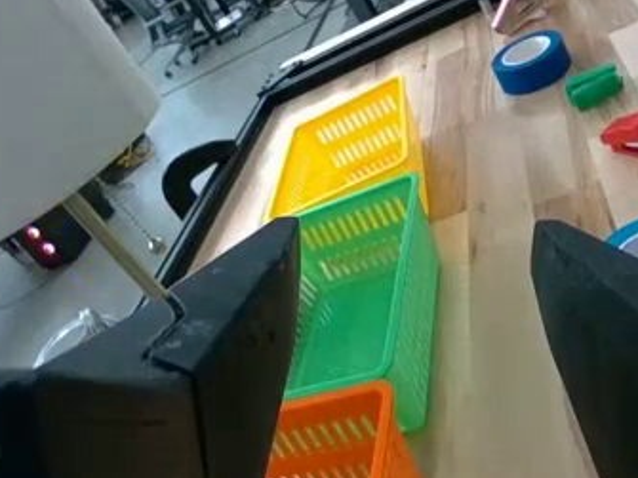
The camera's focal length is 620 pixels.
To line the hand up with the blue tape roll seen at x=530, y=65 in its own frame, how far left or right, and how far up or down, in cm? Right 11.6 cm / down 5.0 cm
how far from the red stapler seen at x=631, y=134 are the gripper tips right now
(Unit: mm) 301 mm
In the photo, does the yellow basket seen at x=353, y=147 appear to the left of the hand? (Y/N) Y
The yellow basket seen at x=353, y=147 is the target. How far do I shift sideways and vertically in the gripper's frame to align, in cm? Left 2.9 cm / down 12.9 cm
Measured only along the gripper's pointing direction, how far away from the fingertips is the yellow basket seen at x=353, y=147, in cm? 41.9 cm
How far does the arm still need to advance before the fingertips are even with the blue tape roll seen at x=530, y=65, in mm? 397 mm
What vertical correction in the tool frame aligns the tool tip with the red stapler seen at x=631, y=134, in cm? Down 6.2 cm
